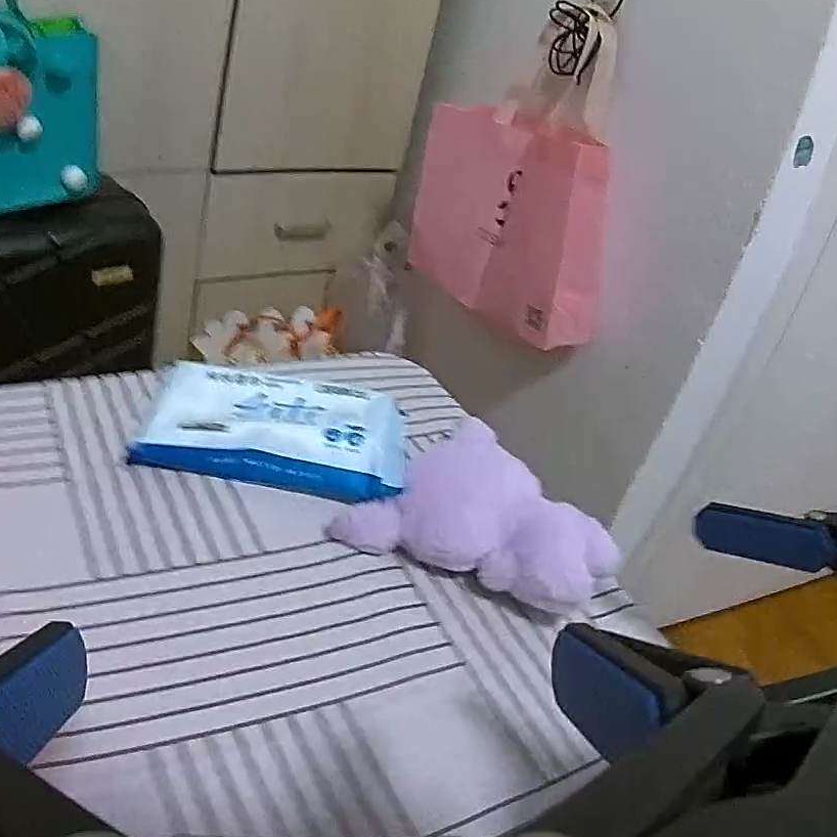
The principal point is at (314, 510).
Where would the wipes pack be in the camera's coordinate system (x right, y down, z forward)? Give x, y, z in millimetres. (3, -7, 341)
